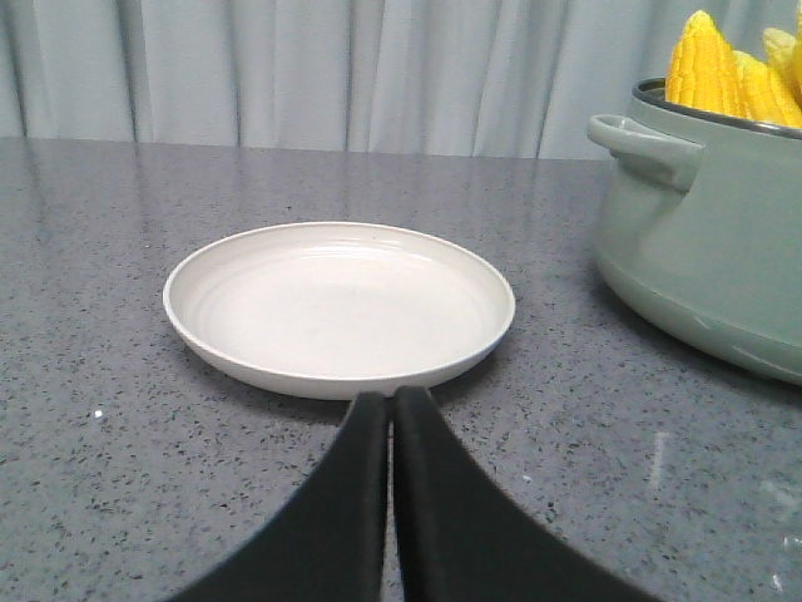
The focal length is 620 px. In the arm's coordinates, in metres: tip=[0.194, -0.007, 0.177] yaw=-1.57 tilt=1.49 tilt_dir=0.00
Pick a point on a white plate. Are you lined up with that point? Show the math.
White plate: pixel (340, 302)
Spot straight below the gripper: below the image
Error right in the image ≈ -0.020 m
Error up in the image ≈ 0.240 m
Image right, in the arm's axes = (cos(yaw), sin(yaw)) = (cos(-1.57), sin(-1.57)) = (0.001, -1.000)
Image up, in the arm's axes = (-sin(yaw), cos(yaw)) = (1.000, 0.001)
Move = error right × image right + error up × image up = -0.020 × (0.001, -1.000) + 0.240 × (1.000, 0.001) = (0.240, 0.020) m
Target = tip + move = (0.194, -0.007) + (0.240, 0.020) = (0.434, 0.013) m
Length of the move = √(0.240² + 0.020²) = 0.241 m
Lined up (within 0.02 m)? 0.241 ≥ 0.02, so no
